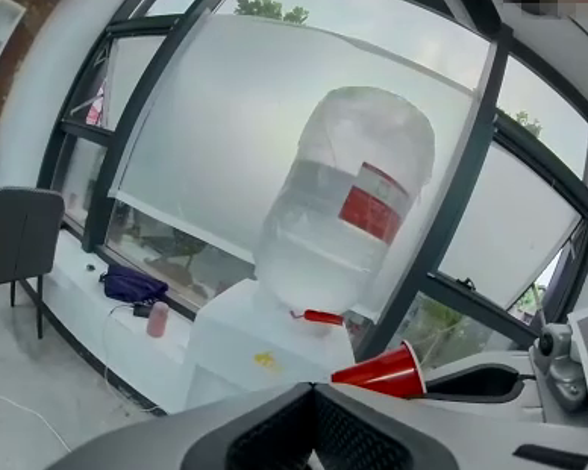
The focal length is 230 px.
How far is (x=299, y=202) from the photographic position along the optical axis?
0.38 metres

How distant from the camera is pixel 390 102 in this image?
357mm

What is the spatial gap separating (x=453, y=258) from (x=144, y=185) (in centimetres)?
167.9

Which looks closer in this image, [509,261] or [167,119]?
[509,261]

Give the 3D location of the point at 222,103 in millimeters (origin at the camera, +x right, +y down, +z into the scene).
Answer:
(-375, -682, 1125)

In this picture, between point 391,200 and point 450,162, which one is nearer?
point 391,200

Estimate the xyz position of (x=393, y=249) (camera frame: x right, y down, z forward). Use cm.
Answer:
(43.0, 5.5, 93.8)

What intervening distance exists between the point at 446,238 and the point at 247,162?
0.94m

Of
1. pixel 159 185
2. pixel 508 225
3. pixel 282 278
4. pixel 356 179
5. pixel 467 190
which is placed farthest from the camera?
pixel 159 185

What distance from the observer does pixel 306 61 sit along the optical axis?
1048mm

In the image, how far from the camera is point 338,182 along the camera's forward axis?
0.35 m

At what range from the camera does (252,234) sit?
107.2 cm

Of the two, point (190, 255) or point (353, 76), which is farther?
point (190, 255)

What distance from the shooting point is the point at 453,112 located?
35.67 inches

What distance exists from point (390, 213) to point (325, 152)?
5.82 inches

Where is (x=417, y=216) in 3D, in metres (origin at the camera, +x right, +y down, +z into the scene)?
(0.533, -0.095, 0.919)

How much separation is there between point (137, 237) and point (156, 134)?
60.5cm

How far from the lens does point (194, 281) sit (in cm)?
117.9

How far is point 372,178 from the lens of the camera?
350 millimetres

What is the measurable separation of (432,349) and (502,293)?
0.50 meters

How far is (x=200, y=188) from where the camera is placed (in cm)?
113.1

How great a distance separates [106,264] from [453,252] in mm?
1877

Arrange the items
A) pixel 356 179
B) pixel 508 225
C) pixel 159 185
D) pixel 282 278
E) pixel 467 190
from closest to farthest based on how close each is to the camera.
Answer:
1. pixel 356 179
2. pixel 282 278
3. pixel 467 190
4. pixel 508 225
5. pixel 159 185
